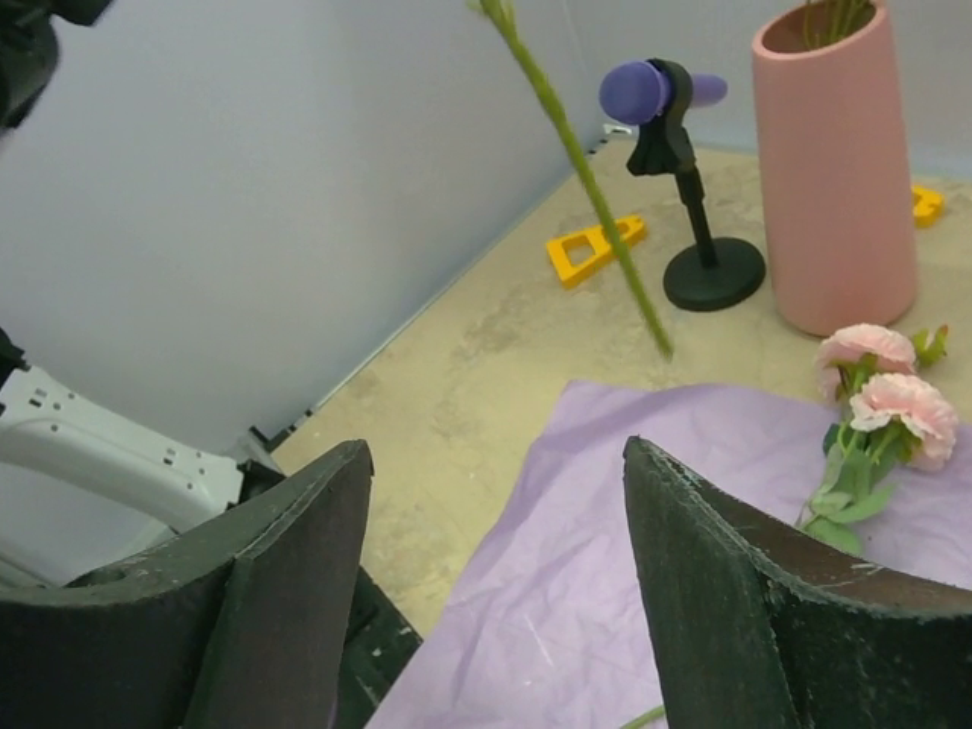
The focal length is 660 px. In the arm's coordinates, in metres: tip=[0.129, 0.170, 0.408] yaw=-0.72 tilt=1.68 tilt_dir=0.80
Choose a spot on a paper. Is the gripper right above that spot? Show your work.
Paper: at (532, 659)
Where the gripper would land: below the picture
Offset right in the picture ≈ -0.138 m
Offset up in the picture ≈ 0.160 m
Picture right, in the arm's axes = (cos(yaw), sin(yaw)) = (cos(-0.72), sin(-0.72)) = (0.752, -0.659)
Picture up, in the arm's axes = (-sin(yaw), cos(yaw)) = (0.659, 0.752)
Move = offset right × picture right + offset up × picture up = -0.138 × (0.752, -0.659) + 0.160 × (0.659, 0.752) = (0.002, 0.211) m
Target = tip + move = (0.129, 0.170) + (0.002, 0.211) = (0.131, 0.381) m
Length of the move = √(0.002² + 0.211²) = 0.211 m
Lined up (within 0.02 m)? 0.211 ≥ 0.02, so no
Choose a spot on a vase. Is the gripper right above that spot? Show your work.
Vase: at (828, 90)
Where the gripper would land: below the picture
Offset right in the picture ≈ 0.201 m
Offset up in the picture ≈ 0.377 m
Picture right, in the arm's axes = (cos(yaw), sin(yaw)) = (cos(-0.72), sin(-0.72)) = (0.752, -0.659)
Picture up, in the arm's axes = (-sin(yaw), cos(yaw)) = (0.659, 0.752)
Move = offset right × picture right + offset up × picture up = 0.201 × (0.752, -0.659) + 0.377 × (0.659, 0.752) = (0.400, 0.151) m
Target = tip + move = (0.129, 0.170) + (0.400, 0.151) = (0.529, 0.321) m
Length of the move = √(0.400² + 0.151²) = 0.428 m
Lined up (within 0.02 m)? 0.428 ≥ 0.02, so no
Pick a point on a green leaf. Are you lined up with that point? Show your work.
Green leaf: at (872, 501)
Where the gripper would land: below the picture
Offset right in the picture ≈ 0.137 m
Offset up in the picture ≈ 0.189 m
Picture right, in the arm's axes = (cos(yaw), sin(yaw)) = (cos(-0.72), sin(-0.72)) = (0.752, -0.659)
Picture up, in the arm's axes = (-sin(yaw), cos(yaw)) = (0.659, 0.752)
Move = offset right × picture right + offset up × picture up = 0.137 × (0.752, -0.659) + 0.189 × (0.659, 0.752) = (0.228, 0.052) m
Target = tip + move = (0.129, 0.170) + (0.228, 0.052) = (0.357, 0.222) m
Length of the move = √(0.228² + 0.052²) = 0.234 m
Lined up (within 0.02 m)? 0.234 ≥ 0.02, so no
